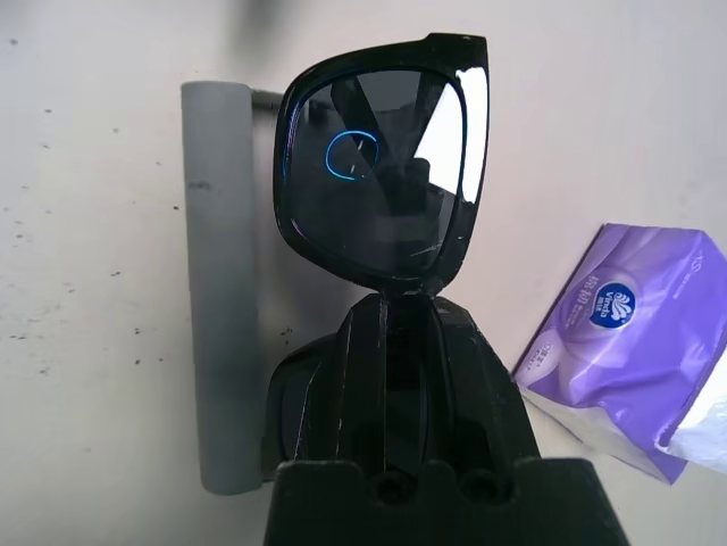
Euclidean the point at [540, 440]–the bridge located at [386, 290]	225 mm
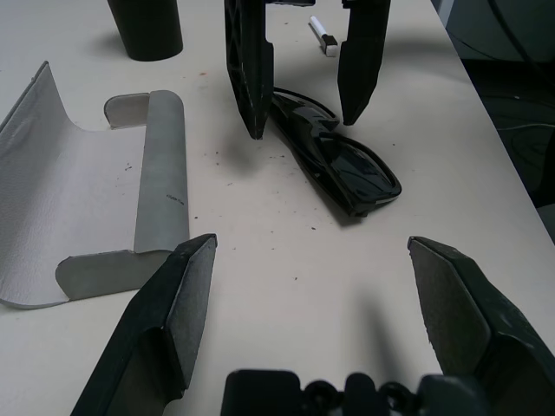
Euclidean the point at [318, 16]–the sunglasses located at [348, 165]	328 mm
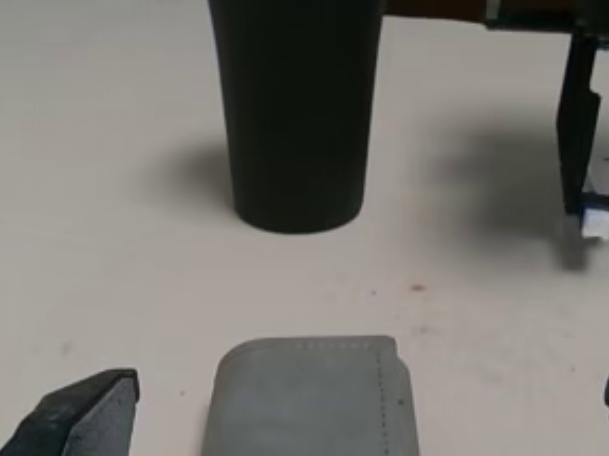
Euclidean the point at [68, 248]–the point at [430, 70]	309 mm
